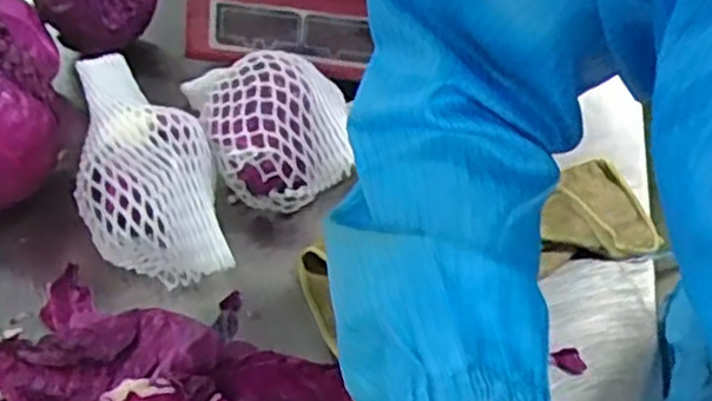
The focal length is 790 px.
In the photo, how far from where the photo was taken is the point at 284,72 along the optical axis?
1.823ft

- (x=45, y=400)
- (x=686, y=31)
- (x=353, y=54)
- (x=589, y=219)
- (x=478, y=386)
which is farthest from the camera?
(x=353, y=54)

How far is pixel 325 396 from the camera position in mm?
467

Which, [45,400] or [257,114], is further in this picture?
[257,114]

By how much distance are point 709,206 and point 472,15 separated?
0.442 feet

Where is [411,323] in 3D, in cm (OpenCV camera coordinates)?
(2.3, 5.0, 31.9)

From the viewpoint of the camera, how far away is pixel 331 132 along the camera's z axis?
54.6 cm

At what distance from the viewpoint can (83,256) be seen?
1.881 ft

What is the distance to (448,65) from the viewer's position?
34.2cm

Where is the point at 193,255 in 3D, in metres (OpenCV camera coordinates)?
(-0.109, 0.037, 0.528)

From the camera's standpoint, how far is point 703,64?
25.7cm

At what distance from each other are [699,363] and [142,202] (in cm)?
35.1

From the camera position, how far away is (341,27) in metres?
0.67

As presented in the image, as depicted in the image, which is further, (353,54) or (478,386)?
(353,54)

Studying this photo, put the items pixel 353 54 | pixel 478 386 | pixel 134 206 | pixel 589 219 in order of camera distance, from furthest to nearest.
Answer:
pixel 353 54, pixel 589 219, pixel 134 206, pixel 478 386

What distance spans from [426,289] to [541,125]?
9.9 centimetres

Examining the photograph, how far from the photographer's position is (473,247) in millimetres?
331

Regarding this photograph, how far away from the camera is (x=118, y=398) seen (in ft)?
1.29

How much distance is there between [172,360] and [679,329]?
30.9cm

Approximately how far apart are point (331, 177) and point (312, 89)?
0.216 ft

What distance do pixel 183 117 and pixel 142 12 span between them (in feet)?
0.69

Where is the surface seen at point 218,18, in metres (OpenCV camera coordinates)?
(-0.118, -0.156, 0.680)

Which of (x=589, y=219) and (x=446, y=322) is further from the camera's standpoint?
(x=589, y=219)
